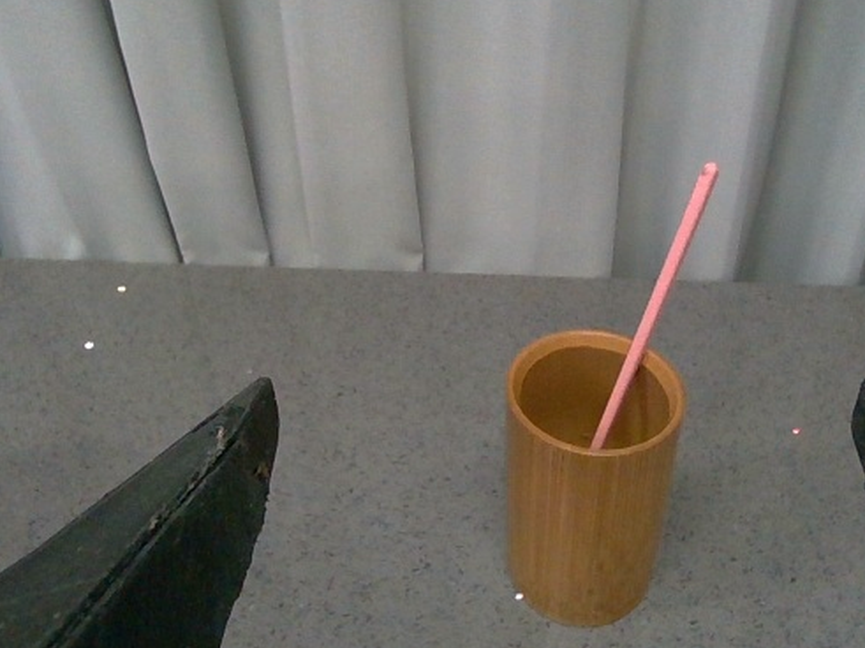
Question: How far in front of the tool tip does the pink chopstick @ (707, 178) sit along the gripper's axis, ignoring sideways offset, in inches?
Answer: around 8.7 inches

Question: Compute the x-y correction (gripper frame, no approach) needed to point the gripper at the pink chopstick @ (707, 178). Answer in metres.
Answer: 0.090 metres to the right, 0.068 metres down

